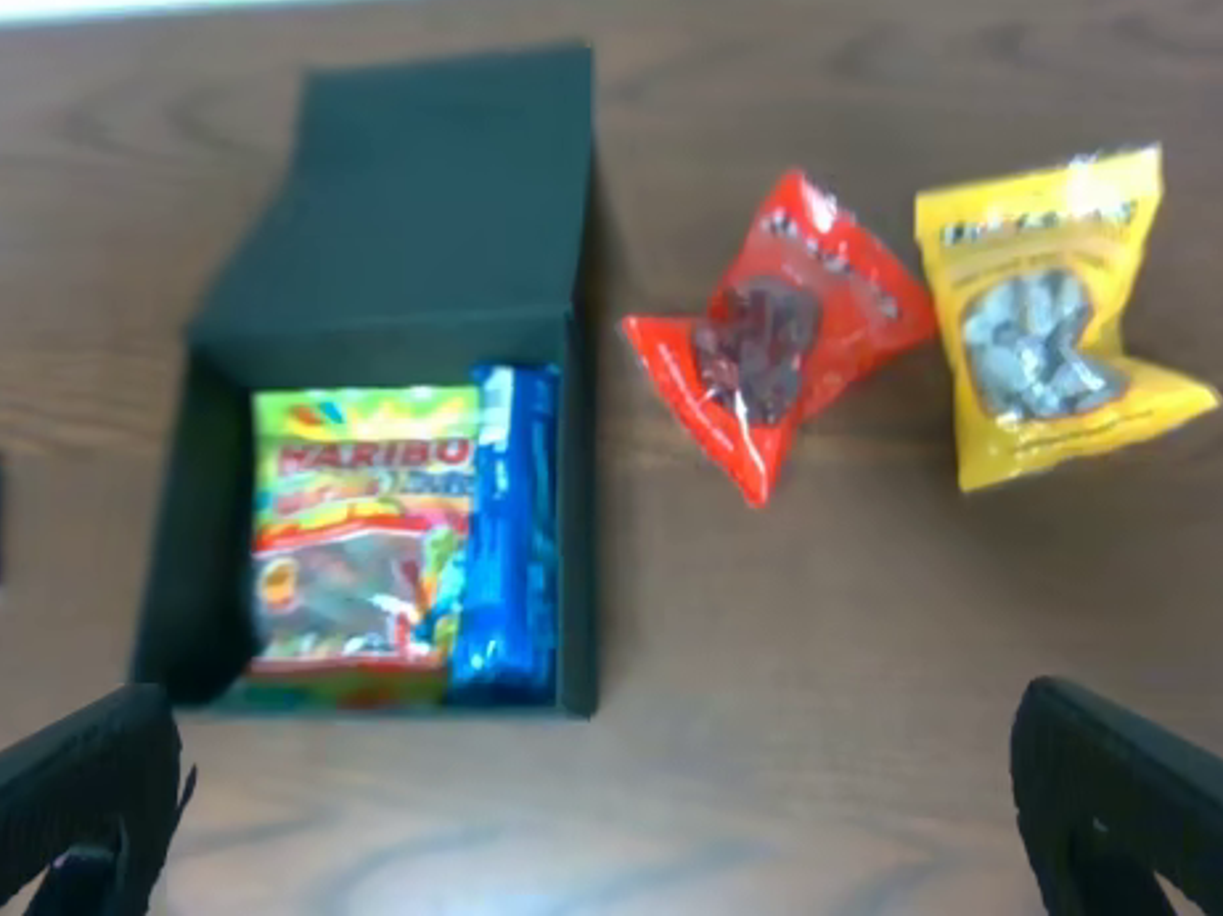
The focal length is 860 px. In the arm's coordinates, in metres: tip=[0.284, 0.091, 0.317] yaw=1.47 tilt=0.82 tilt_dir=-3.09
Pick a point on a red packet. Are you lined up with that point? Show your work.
Red packet: pixel (821, 305)
Where the gripper would land if lowered vertically: (696, 772)
Offset right in the image ≈ 0.072 m
Offset up in the image ≈ 0.217 m
Image right, in the arm's axes = (cos(yaw), sin(yaw)) = (cos(1.47), sin(1.47)) = (0.101, 0.995)
Image up, in the arm's axes = (-sin(yaw), cos(yaw)) = (-0.995, 0.101)
Move = offset right × image right + offset up × image up = 0.072 × (0.101, 0.995) + 0.217 × (-0.995, 0.101) = (-0.209, 0.094) m
New position = tip + move = (0.284, 0.091) + (-0.209, 0.094) = (0.075, 0.185) m
Distance to move = √((-0.209)² + 0.094²) = 0.229 m
Lined up (within 0.02 m)? 0.229 ≥ 0.02, so no
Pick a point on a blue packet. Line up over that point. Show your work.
Blue packet: pixel (504, 628)
Where the gripper would land if lowered vertically: (696, 772)
Offset right in the image ≈ -0.079 m
Offset up in the image ≈ 0.058 m
Image right, in the arm's axes = (cos(yaw), sin(yaw)) = (cos(1.47), sin(1.47)) = (0.101, 0.995)
Image up, in the arm's axes = (-sin(yaw), cos(yaw)) = (-0.995, 0.101)
Move = offset right × image right + offset up × image up = -0.079 × (0.101, 0.995) + 0.058 × (-0.995, 0.101) = (-0.066, -0.073) m
New position = tip + move = (0.284, 0.091) + (-0.066, -0.073) = (0.218, 0.018) m
Distance to move = √((-0.066)² + (-0.073)²) = 0.098 m
Already lined up (within 0.02 m)? 0.098 ≥ 0.02, so no
